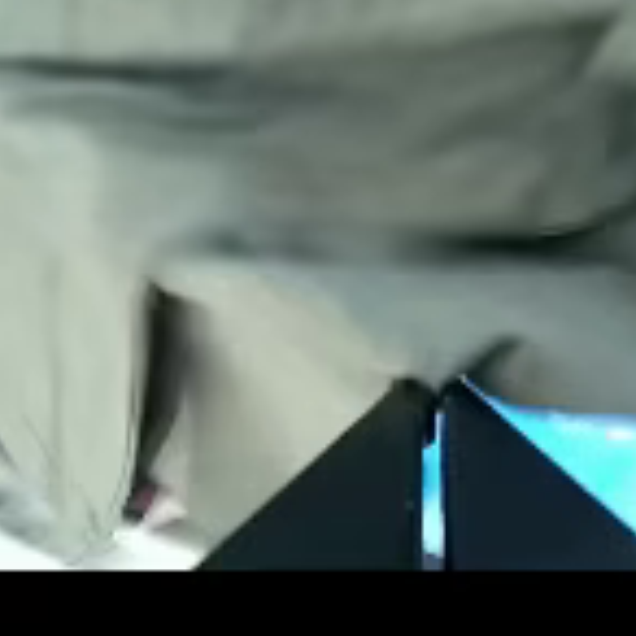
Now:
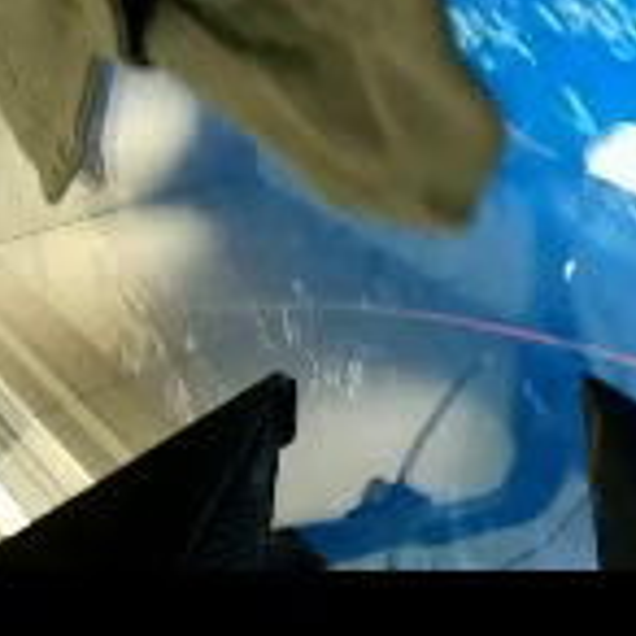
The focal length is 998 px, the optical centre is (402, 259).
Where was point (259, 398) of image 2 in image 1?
on the gripper
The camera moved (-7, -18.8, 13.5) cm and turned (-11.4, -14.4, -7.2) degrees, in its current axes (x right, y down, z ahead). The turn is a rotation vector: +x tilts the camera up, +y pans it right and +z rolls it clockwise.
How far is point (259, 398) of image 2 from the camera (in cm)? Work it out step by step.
Match in image 1: it moves with the camera, so can't triangulate
Estimated depth ≈ 16.4 cm
